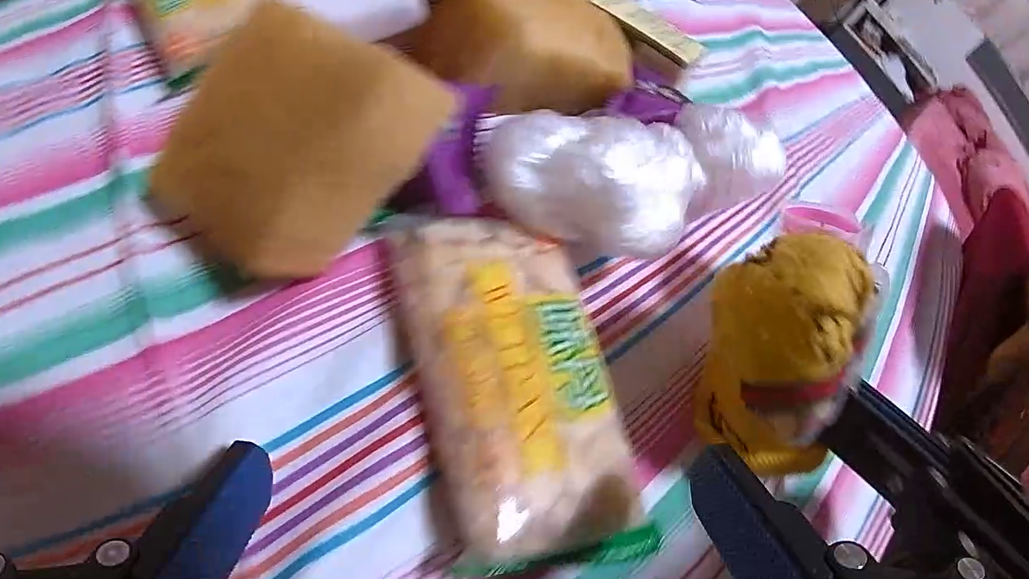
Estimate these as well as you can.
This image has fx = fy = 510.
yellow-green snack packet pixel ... (508, 380)
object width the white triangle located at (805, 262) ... not found
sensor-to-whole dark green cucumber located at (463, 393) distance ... no whole dark green cucumber in view
